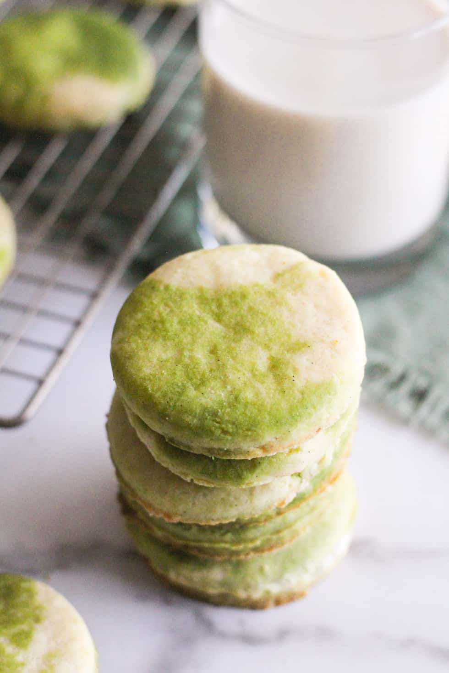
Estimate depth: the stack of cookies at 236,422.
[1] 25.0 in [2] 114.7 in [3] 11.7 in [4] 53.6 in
[3] 11.7 in
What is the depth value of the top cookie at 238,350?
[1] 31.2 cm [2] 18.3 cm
[1] 31.2 cm
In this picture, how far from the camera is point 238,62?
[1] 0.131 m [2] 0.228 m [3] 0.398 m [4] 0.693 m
[3] 0.398 m
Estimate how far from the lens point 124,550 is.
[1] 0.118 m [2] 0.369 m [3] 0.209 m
[2] 0.369 m
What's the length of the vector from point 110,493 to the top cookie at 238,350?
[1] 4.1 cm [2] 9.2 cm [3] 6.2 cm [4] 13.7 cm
[2] 9.2 cm
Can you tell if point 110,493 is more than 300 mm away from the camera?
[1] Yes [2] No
[1] Yes
